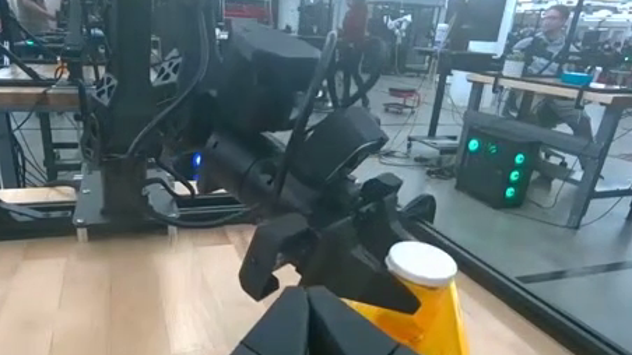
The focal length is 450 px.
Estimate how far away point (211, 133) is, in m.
0.371
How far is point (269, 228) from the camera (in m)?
0.273
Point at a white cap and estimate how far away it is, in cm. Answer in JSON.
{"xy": [422, 264], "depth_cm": 31.3}
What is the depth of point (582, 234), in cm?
301.2
